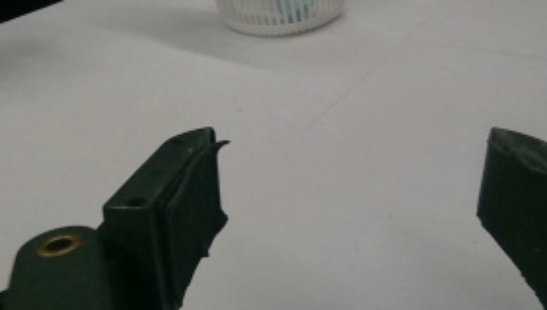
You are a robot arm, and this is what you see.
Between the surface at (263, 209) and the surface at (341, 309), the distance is 7 cm.
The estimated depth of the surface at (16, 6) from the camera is 77 cm.
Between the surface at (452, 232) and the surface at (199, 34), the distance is 32 cm.
